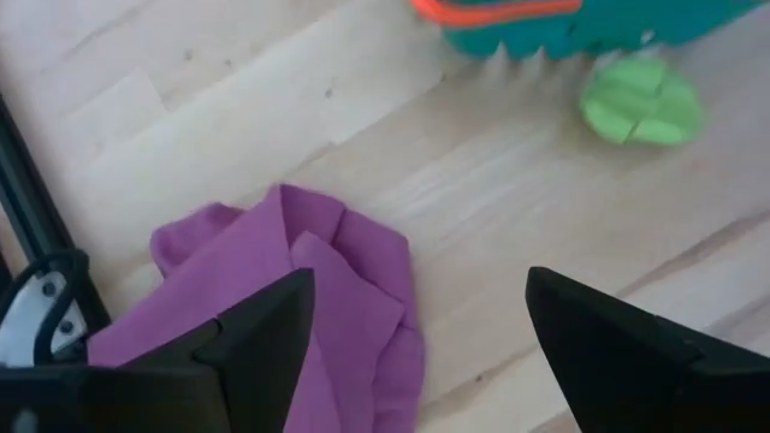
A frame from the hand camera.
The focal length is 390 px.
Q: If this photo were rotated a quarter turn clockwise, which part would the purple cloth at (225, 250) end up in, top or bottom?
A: Top
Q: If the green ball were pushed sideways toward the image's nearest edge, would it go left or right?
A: Right
